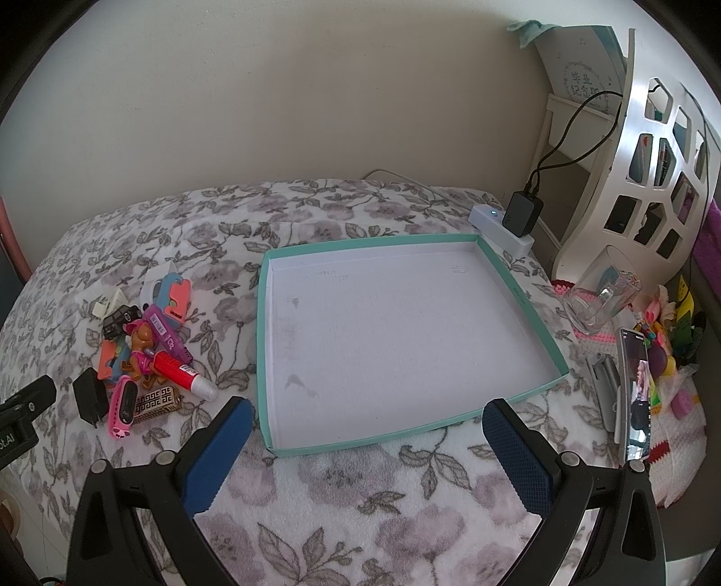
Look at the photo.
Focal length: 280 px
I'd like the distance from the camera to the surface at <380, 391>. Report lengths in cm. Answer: Looks like 24.1 centimetres.
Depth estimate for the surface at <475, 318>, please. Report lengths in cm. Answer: Roughly 30.0 centimetres from the viewpoint.
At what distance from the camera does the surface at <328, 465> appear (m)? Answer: Maybe 0.200 metres.
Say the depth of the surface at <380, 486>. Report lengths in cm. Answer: 19.1 centimetres from the camera.
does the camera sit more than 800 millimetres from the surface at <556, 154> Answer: no
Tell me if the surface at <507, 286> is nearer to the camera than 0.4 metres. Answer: yes
